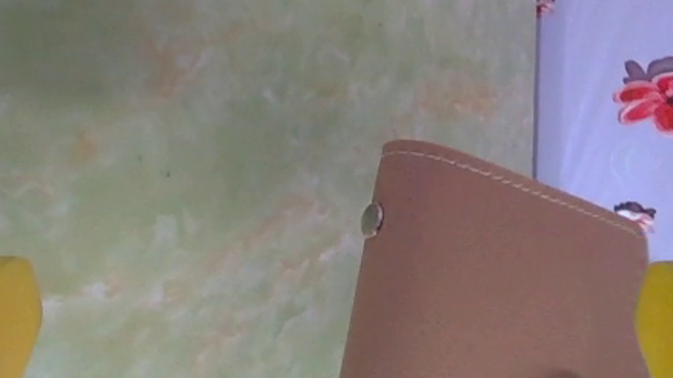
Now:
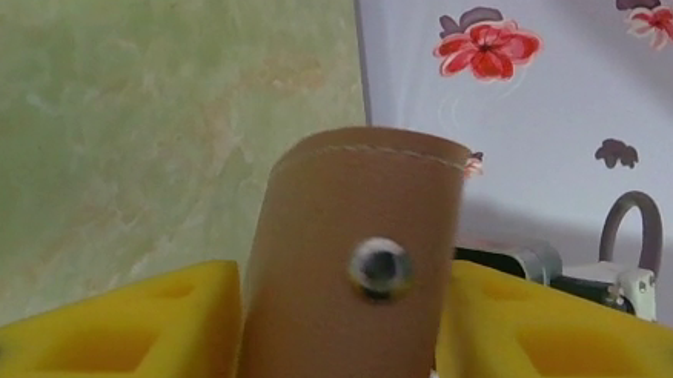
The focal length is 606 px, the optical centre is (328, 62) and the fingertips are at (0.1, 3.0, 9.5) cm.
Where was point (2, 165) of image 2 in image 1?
[239, 146]
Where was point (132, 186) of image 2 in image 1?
[329, 182]
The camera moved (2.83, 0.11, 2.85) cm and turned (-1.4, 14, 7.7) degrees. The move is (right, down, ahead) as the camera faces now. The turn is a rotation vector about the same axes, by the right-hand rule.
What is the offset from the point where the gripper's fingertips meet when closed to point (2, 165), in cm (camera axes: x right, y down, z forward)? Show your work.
Match in image 1: (239, 146)
Lens distortion: small
Corrected for the turn = (239, 146) rotated by (1.4, -14, -7.7) degrees = (92, 158)
Shift in x = 92 - 2 = 90 px
Pixels from centre = 92 - 328 = -236 px
Depth = (focal length * move right - pixels from centre * move ahead) / shift = (606 * 2.83 - (-236) * 2.85) / 90 = (1714.98 - (-672.6)) / 90 = 2387.58 / 90 = 26.5 cm
Right of the camera ~ -14.5 cm
Down from the camera ~ 4.5 cm
Offset = (right, down, depth) - fingertips = (-14.5, 4.5, 26.5) - (0.1, 3.0, 9.5) = (-14.6, 1.5, 17.0) cm
Between the fingers? no
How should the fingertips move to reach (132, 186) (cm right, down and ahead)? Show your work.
Match in image 1: (329, 182)
Lens distortion: small
Corrected for the turn = (329, 182) rotated by (1.4, -14, -7.7) degrees = (195, 179)
Shift in x = 195 - 132 = 63 px
Pixels from centre = 195 - 328 = -133 px
Depth = (focal length * move right - pixels from centre * move ahead) / shift = (606 * 2.83 - (-133) * 2.85) / 63 = (1714.98 - (-379.05)) / 63 = 2094.03 / 63 = 33.2 cm
Right of the camera = (x - centre x) * depth / focal length = (132 - 328) * 33.2 / 606 = -10.7 cm
Down from the camera = (y - centre y) * depth / focal length = (186 - 62) * 33.2 / 606 = 6.8 cm
Offset = (right, down, depth) - fingertips = (-10.7, 6.8, 33.2) - (0.1, 3.0, 9.5) = (-10.8, 3.8, 23.7) cm
Between the fingers? no
